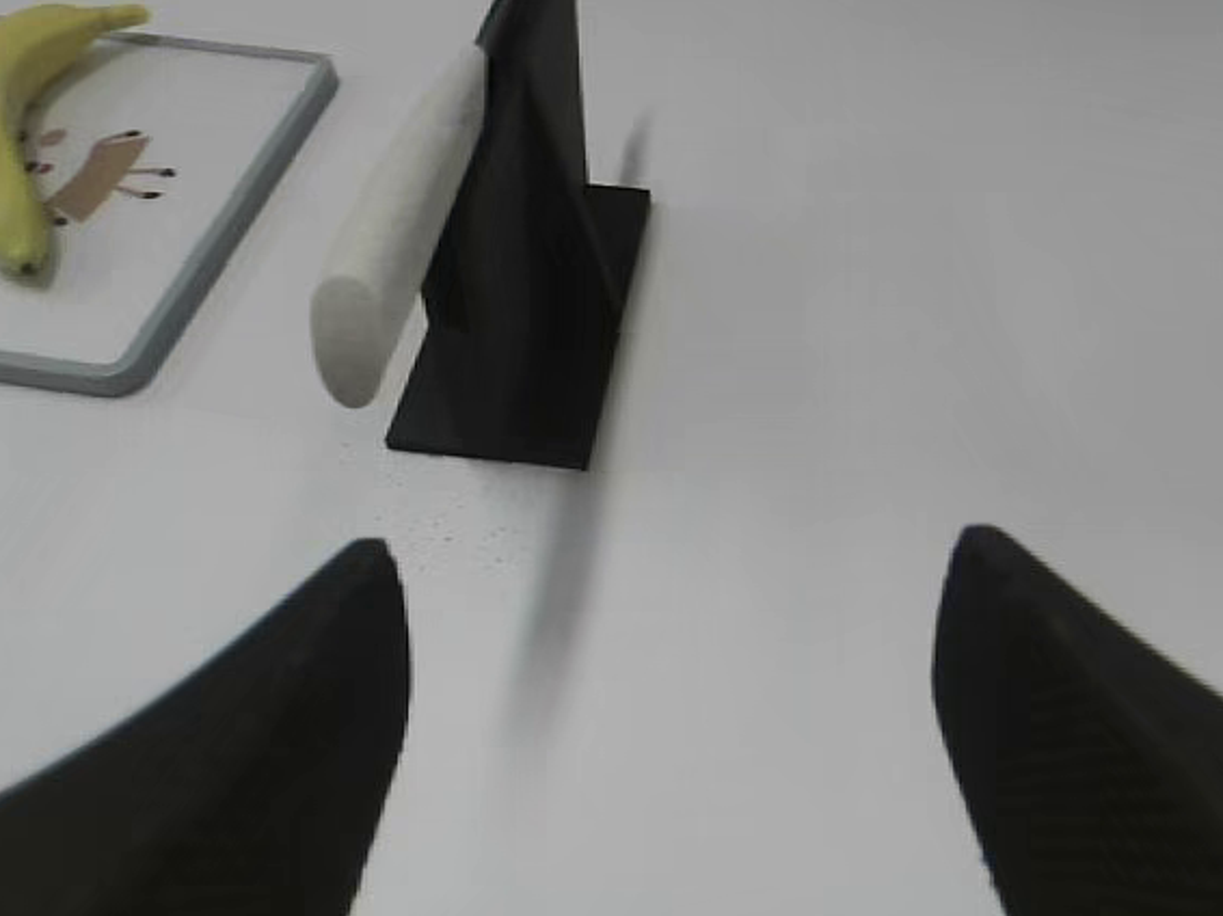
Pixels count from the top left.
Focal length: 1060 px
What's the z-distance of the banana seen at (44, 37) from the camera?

About 51.3 cm.

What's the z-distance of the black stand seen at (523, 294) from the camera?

About 38.7 cm.

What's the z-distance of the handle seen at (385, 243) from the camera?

About 26.3 cm.

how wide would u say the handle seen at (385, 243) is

About 2.3 cm.

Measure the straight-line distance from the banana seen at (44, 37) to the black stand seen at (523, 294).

About 31.1 cm.

